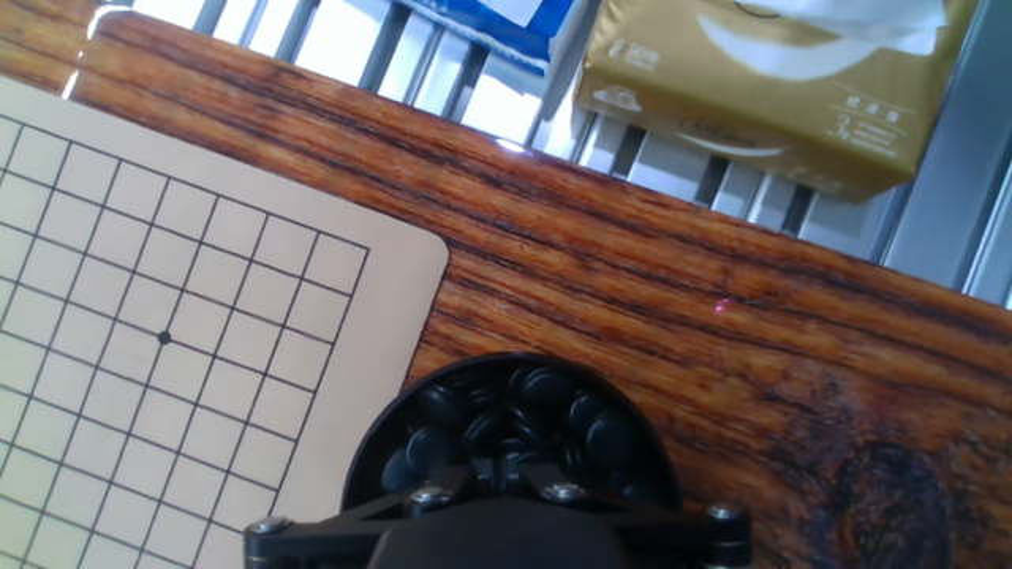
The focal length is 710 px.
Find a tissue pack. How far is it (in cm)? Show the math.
Location: (802, 100)
Edge pixels: (579, 101), (940, 101)
Size in the image = 940 - 579 = 361 px
Actual size ≈ 13.5 cm
Distance from the camera = focal length * actual size / size in the image = 710 * 13.5 / 361 = 26.6 cm
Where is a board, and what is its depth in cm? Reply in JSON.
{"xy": [215, 294], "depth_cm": 31.8}
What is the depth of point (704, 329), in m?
0.32
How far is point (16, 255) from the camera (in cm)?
31.9
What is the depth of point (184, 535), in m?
0.31
